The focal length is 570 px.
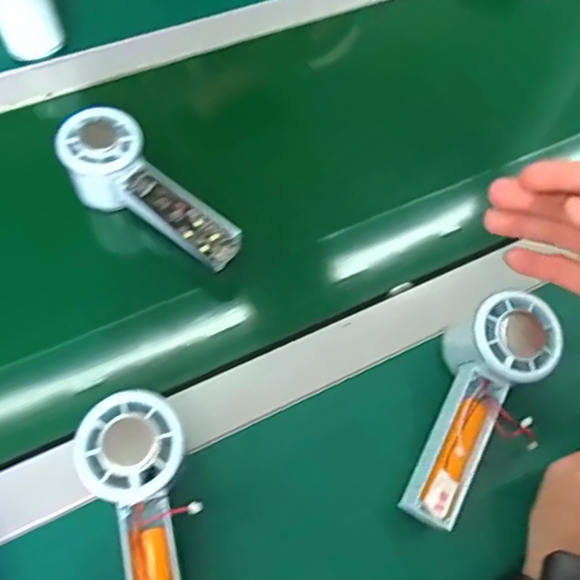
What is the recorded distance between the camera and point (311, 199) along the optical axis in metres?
1.080

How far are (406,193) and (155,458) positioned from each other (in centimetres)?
93.2

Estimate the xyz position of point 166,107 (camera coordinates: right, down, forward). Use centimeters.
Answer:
(-21.8, -32.2, 100.6)

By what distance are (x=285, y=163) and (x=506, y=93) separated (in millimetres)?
449

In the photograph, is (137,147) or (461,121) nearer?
(137,147)

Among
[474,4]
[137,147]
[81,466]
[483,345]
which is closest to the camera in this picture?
[81,466]

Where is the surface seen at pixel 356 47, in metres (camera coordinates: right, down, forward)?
(0.120, -0.437, 1.025)

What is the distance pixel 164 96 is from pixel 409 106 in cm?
45.9

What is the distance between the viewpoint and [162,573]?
0.303 meters

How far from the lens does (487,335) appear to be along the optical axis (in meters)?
0.352

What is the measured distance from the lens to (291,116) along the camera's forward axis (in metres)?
1.052

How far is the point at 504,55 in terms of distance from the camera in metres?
1.066

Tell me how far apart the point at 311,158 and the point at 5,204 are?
20.84 inches

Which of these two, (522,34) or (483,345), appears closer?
(483,345)

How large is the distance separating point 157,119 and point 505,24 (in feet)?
2.137

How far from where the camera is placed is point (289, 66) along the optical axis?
102.2 cm

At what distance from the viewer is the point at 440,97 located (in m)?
1.097

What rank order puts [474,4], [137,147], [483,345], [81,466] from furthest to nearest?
[474,4], [137,147], [483,345], [81,466]

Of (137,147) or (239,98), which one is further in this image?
(239,98)

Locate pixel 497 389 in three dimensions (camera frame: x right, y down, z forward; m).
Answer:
(0.131, 0.063, 0.358)

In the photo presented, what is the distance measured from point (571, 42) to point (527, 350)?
87.9cm

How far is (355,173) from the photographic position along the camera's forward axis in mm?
1102

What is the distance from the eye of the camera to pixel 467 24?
1033mm
